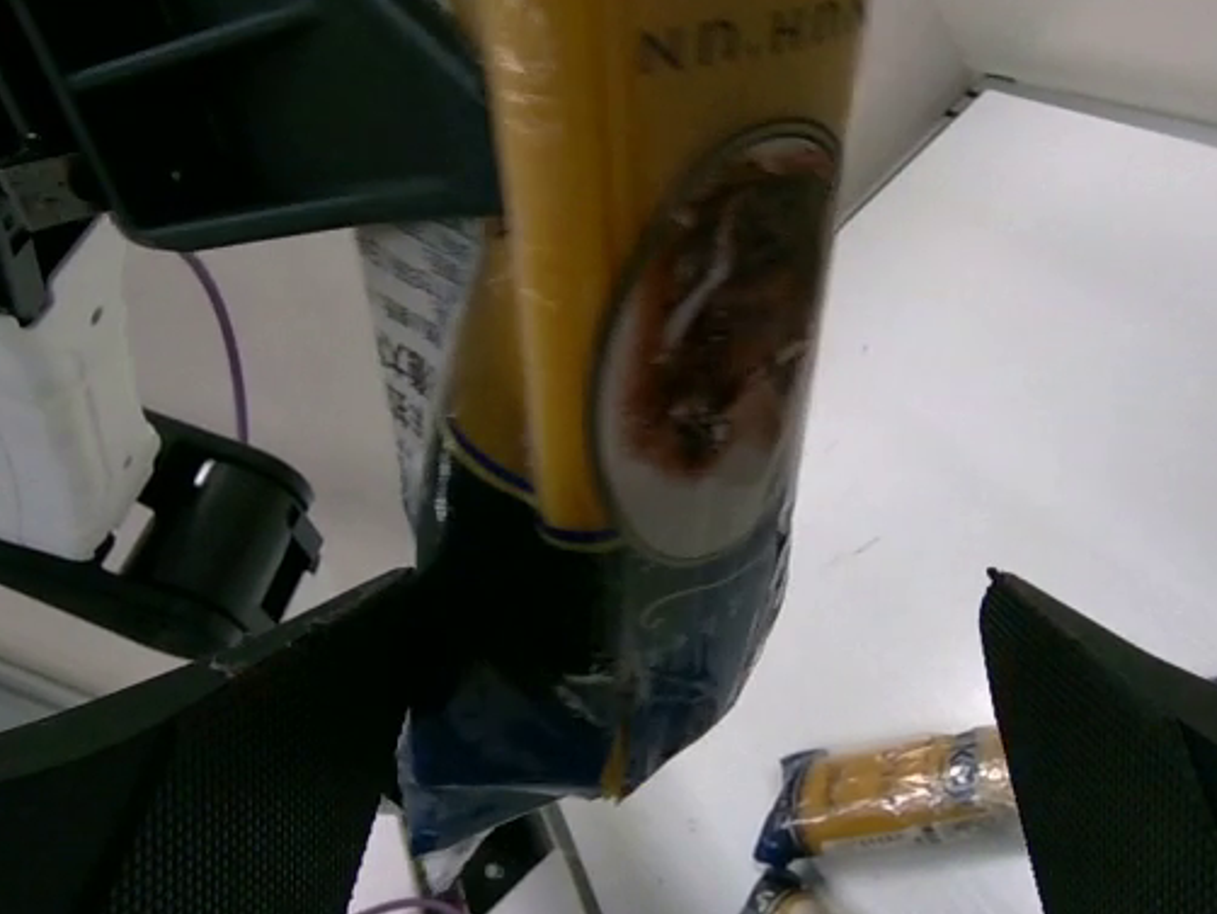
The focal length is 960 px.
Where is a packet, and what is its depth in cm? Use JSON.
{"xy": [936, 789], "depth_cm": 51.3}
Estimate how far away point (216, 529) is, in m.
0.439
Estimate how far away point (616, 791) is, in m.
0.150
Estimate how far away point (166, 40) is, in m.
0.132
